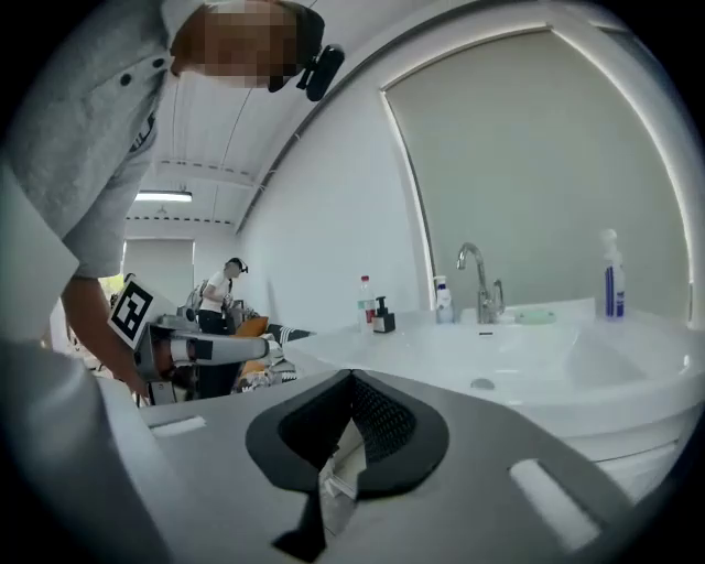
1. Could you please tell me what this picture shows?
A wide-angle view over a dark gripper shows a white sink area in a bright room, with people nearby.
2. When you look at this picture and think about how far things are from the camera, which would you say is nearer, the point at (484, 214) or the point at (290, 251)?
The point at (484, 214).
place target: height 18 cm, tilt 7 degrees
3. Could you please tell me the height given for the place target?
The height given for the place target is 18 cm.
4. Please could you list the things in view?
Sink, faucet, bottles, gripper, square marker, two people, ceiling light.
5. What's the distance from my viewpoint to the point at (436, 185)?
29.8 inches.
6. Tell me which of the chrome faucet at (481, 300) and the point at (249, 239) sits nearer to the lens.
The chrome faucet at (481, 300).
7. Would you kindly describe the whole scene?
A black and grey gripper is in the foreground, facing a white washbasin with a faucet and several bottles around it. On the left, a person in a grey top leans in close to a device with a black and white square marker, while another person in a white shirt and a cap stands further back. The room has white walls, a large pale panel behind the sink and a lit ceiling light.
